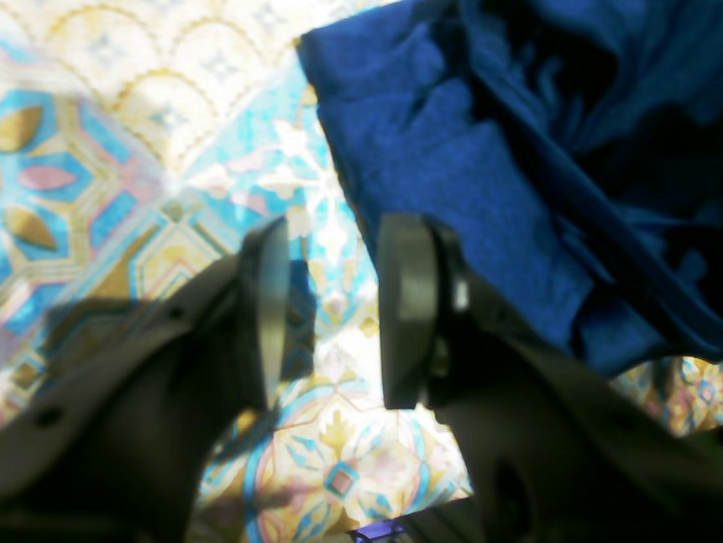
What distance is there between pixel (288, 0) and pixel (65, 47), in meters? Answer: Close to 0.084 meters.
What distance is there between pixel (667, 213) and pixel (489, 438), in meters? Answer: Close to 0.217 meters.
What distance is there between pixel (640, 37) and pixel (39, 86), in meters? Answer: Close to 0.254 meters.
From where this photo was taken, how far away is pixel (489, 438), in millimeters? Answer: Looks like 85 millimeters.
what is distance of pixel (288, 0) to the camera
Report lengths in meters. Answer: 0.181 meters, roughly.
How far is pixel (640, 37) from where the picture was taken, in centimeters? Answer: The camera is 21.7 centimeters from pixel (640, 37).
